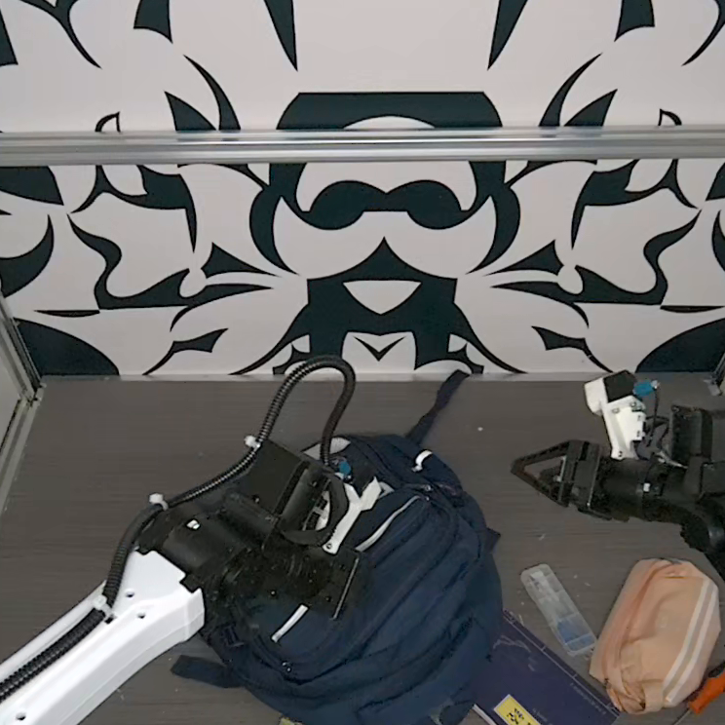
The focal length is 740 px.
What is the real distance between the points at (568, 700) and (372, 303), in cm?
65.3
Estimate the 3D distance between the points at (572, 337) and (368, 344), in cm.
34.2
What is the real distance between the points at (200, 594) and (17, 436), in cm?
85.6
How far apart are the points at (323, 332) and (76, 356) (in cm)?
42.0
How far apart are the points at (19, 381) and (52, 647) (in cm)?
91.2
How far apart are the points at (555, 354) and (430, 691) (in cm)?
73.2
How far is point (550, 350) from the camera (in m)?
1.263
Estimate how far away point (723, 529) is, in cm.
59.5
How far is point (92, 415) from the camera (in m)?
1.225
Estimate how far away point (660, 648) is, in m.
0.907
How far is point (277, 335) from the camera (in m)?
1.229
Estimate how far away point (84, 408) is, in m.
1.238
